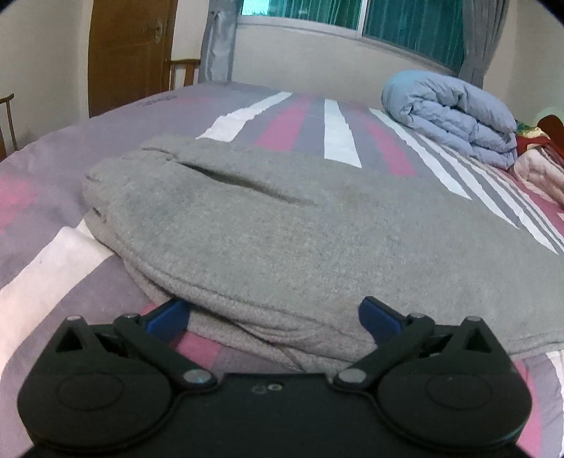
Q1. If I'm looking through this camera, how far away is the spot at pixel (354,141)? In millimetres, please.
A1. 447 millimetres.

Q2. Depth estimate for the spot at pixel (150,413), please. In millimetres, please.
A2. 42 millimetres.

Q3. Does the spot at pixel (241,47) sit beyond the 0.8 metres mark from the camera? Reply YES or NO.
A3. YES.

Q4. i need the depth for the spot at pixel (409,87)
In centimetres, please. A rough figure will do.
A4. 69 centimetres.

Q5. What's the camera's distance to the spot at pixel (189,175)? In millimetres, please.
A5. 184 millimetres.

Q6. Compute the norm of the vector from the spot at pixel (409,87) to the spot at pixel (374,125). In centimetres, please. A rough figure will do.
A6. 28 centimetres.

